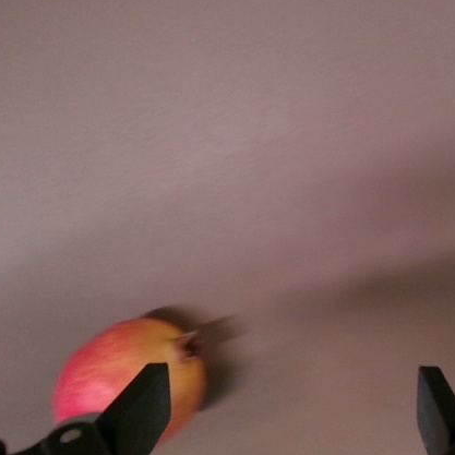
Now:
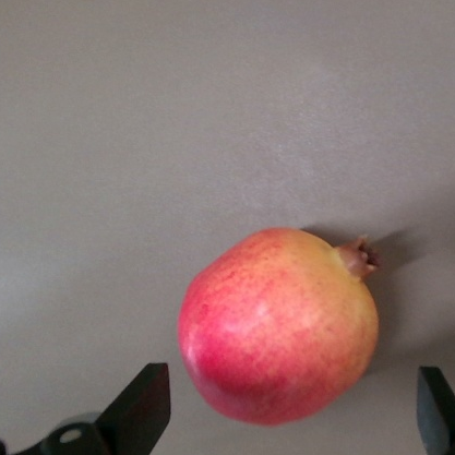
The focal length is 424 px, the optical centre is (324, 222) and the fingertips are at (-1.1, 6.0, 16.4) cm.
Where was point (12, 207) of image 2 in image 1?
out of view
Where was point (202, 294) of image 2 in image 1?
[69, 377]
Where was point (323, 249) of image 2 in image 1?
[157, 346]
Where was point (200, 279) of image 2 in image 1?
[69, 364]
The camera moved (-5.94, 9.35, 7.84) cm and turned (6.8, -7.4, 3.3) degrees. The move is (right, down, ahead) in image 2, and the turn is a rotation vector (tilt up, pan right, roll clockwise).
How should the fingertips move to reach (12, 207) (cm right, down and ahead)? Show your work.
In image 1: out of view, so can't triangulate
Depth by eye ≈ 24.5 cm
Right of the camera ≈ -18.3 cm
Down from the camera ≈ -0.8 cm
From the fingertips = (right, down, depth) − fingertips = (-18.3, -0.8, 24.5) − (-1.1, 6.0, 16.4) = (-17.2, -6.8, 8.1) cm
Between the fingers? no
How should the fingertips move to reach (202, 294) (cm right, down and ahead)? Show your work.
In image 1: (69, 377)
Lens distortion: small
Corrected for the turn = (69, 377) rotated by (-6.8, 7.4, -3.3) degrees = (138, 437)
Shift in y = 437 − 294 = 143 px
Pixels from centre = 437 − 222 = 215 px
Depth = (focal length × move down − pixels from centre × move ahead) ÷ shift = (424 × 9.35 − 215 × 7.84) ÷ 143 = (3964.4 − 1685.6) ÷ 143 = 2278.8 ÷ 143 = 15.9 cm
Right of the camera = (x − centre x) × depth ÷ focal length = (202 − 324) × 15.9 ÷ 424 = -4.6 cm
Down from the camera = (y − centre y) × depth ÷ focal length = (294 − 222) × 15.9 ÷ 424 = 2.7 cm
From the fingertips = (right, down, depth) − fingertips = (-4.6, 2.7, 15.9) − (-1.1, 6.0, 16.4) = (-3.5, -3.3, -0.5) cm
Between the fingers? no
